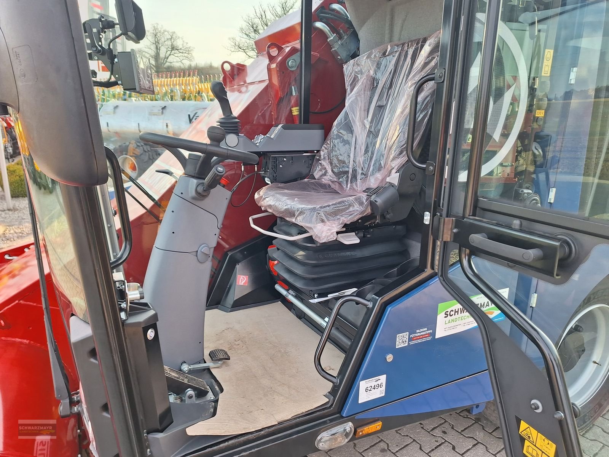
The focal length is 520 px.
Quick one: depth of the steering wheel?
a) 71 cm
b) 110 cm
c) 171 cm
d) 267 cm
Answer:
c
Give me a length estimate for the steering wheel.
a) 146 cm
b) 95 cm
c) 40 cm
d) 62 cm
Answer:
c
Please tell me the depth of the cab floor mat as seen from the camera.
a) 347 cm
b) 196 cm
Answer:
b
